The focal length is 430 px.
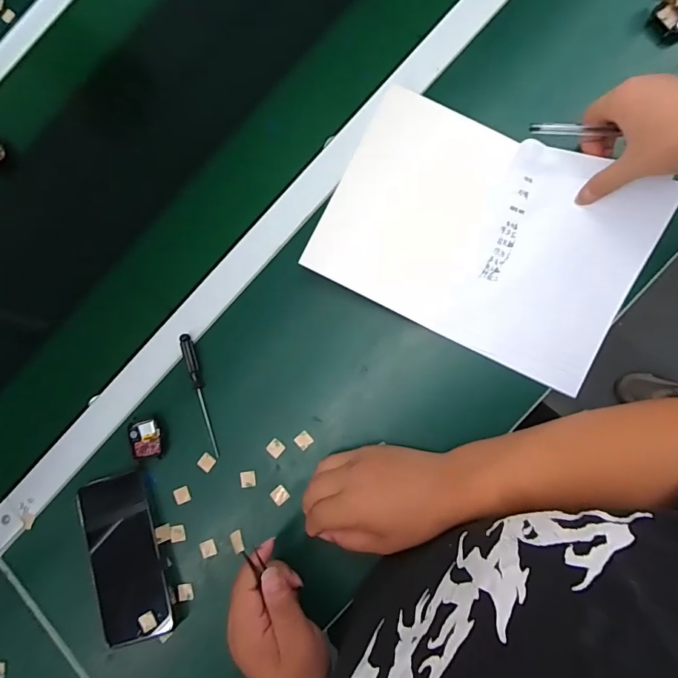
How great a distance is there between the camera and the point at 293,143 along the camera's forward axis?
472 mm

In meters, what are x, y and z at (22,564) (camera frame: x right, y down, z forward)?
(-0.348, 0.248, 0.467)

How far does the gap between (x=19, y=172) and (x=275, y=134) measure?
1.238 ft

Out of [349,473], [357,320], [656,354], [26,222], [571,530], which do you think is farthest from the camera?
[656,354]

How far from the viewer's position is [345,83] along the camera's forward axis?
0.470 metres

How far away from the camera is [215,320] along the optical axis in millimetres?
466

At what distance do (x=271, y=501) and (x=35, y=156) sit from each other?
1.881 ft

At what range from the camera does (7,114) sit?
1.816 feet

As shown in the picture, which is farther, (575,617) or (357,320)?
(357,320)

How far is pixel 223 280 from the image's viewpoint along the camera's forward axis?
47.1 cm

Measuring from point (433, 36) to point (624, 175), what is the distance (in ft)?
0.858

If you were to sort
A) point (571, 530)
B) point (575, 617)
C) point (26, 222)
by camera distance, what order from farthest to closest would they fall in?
point (26, 222) > point (571, 530) > point (575, 617)

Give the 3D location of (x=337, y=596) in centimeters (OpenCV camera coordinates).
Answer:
(-0.1, 24.9, 41.2)

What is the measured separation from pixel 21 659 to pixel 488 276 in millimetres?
689

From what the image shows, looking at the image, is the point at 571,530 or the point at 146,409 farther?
the point at 146,409

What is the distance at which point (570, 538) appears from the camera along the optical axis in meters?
0.249

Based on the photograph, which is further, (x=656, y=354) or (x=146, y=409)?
(x=656, y=354)

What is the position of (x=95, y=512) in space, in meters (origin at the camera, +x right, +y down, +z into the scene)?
(-0.261, 0.185, 0.456)

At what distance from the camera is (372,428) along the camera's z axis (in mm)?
426

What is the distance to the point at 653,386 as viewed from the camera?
1.005 meters

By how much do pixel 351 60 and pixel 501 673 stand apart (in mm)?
542

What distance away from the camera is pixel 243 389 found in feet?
1.486

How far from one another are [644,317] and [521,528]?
1.024 metres
